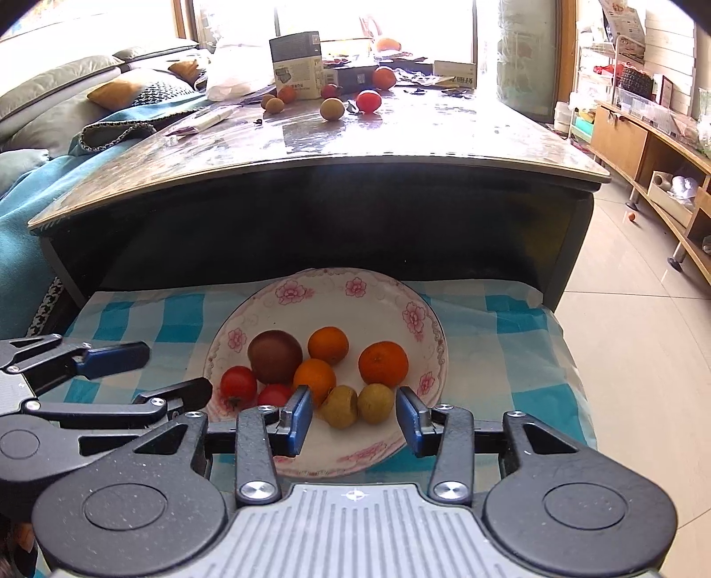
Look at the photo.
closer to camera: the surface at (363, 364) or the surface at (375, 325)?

surface at (363, 364)

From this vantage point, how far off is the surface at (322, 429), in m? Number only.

0.220

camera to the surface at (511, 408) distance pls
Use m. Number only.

0.218

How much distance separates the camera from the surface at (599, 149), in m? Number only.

1.116

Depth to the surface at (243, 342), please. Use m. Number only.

0.267

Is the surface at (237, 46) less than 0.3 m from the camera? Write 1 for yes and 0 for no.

0

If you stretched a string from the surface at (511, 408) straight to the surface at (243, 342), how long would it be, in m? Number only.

0.221

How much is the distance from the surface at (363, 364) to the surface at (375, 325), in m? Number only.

0.051

